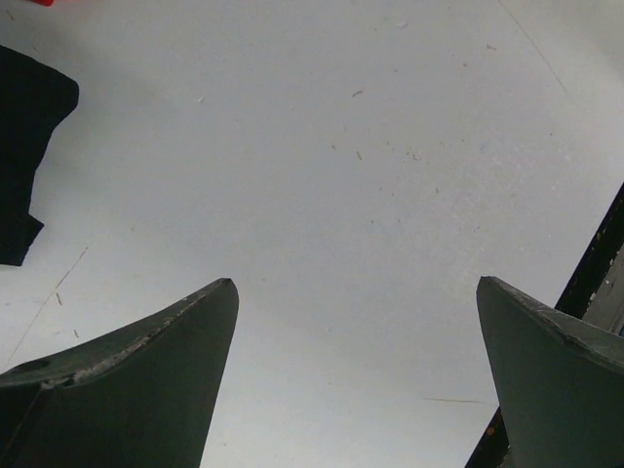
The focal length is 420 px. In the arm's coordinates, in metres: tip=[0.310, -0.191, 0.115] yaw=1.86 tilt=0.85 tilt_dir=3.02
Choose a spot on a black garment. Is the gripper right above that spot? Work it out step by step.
Black garment: at (11, 97)
Where the gripper would land: (281, 248)
Gap right in the image ≈ -0.115 m
Gap up in the image ≈ 0.072 m
Image right, in the arm's axes = (cos(yaw), sin(yaw)) = (cos(1.86), sin(1.86)) = (-0.285, 0.958)
Image up, in the arm's axes = (-sin(yaw), cos(yaw)) = (-0.958, -0.285)
Move = gap right × image right + gap up × image up = -0.115 × (-0.285, 0.958) + 0.072 × (-0.958, -0.285) = (-0.036, -0.131) m
New position = tip + move = (0.310, -0.191) + (-0.036, -0.131) = (0.274, -0.322) m
Distance to move = √((-0.036)² + (-0.131)²) = 0.136 m
Lined up (within 0.02 m)? 0.136 ≥ 0.02, so no
